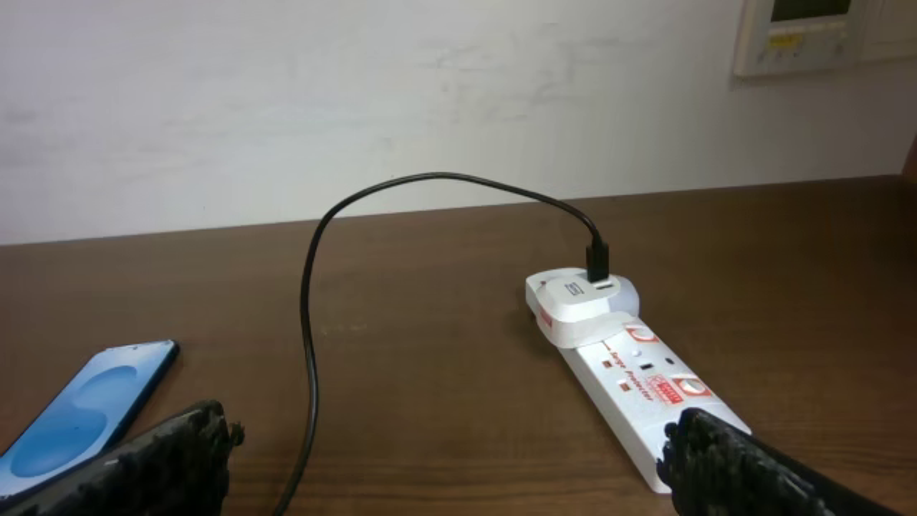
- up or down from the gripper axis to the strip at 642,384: Down
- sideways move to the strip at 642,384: Right: 12 cm
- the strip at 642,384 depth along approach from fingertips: 16 cm
